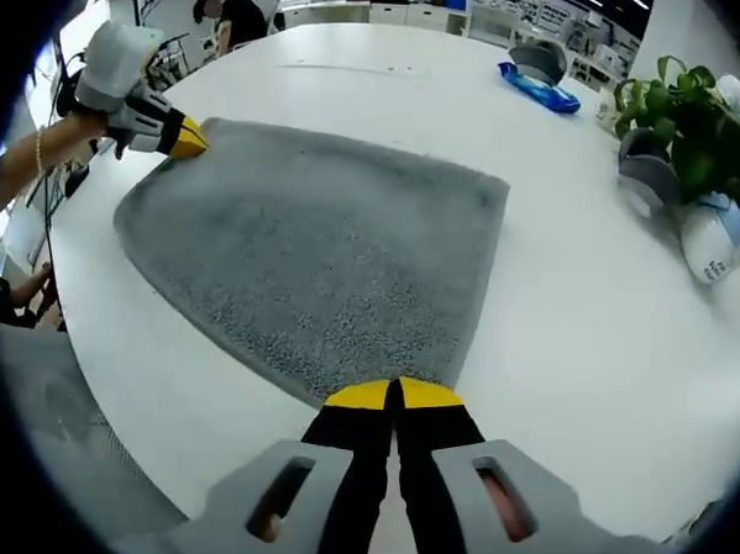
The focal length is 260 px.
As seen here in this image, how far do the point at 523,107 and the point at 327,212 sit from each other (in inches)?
14.30

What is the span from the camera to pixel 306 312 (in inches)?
5.50

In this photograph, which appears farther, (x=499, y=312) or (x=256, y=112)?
(x=256, y=112)

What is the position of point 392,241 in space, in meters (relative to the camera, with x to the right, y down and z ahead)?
(0.013, -0.021, 0.153)

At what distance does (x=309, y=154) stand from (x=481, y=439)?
0.700 ft

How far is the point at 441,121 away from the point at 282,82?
0.280 metres

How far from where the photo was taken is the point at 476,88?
31.0 cm

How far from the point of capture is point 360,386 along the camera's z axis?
0.099 meters

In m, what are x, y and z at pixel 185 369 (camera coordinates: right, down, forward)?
(-0.122, 0.062, 0.133)

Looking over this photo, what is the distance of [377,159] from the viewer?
7.20 inches

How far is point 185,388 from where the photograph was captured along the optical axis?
0.128 metres

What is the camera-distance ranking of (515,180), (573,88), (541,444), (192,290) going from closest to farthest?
(541,444) < (192,290) < (515,180) < (573,88)

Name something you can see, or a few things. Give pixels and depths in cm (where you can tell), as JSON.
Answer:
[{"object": "blue packet", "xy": [540, 86], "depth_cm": 29.6}, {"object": "green plant", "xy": [682, 93]}, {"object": "white bottle", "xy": [707, 253]}, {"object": "towel", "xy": [324, 247], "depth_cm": 15.5}]

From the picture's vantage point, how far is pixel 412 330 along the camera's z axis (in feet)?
0.428

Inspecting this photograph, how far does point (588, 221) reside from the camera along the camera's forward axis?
0.610ft

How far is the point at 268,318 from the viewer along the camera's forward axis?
5.49 inches

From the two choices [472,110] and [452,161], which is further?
[472,110]

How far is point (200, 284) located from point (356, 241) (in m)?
0.112
